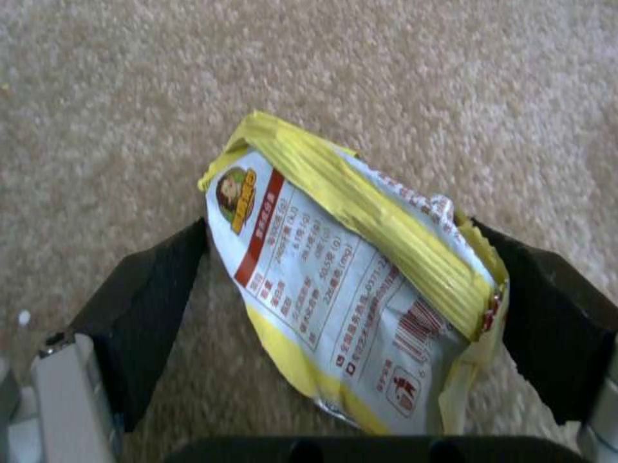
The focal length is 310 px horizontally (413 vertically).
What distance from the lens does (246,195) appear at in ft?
0.338

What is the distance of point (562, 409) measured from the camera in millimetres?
78

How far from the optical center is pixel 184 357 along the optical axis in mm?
100

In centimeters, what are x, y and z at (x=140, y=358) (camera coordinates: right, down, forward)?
(-4.3, 2.5, 7.9)

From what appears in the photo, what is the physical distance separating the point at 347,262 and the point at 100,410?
6.4cm

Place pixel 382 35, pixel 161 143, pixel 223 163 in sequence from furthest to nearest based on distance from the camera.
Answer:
pixel 382 35 > pixel 161 143 > pixel 223 163

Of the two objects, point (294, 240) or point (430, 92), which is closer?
point (294, 240)

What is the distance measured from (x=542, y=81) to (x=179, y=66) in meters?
0.187

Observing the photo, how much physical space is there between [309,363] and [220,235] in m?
0.043

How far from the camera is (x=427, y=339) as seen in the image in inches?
3.31

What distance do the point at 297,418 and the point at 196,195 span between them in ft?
0.240

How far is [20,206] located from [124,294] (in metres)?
0.074

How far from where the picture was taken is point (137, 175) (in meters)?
0.124

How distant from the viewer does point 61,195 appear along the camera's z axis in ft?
0.388

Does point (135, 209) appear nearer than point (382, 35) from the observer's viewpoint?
Yes

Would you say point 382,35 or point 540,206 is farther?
point 382,35

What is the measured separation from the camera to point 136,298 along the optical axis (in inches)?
3.04

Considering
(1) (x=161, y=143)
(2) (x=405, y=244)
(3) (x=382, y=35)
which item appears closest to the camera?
(2) (x=405, y=244)

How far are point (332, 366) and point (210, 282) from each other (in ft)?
0.161

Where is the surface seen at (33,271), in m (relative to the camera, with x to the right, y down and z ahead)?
(-0.095, 0.011, 0.106)

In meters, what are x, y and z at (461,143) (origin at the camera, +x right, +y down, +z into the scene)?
(0.070, -0.030, 0.144)

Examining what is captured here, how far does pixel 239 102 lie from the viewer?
0.468ft

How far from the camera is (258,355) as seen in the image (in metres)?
0.101
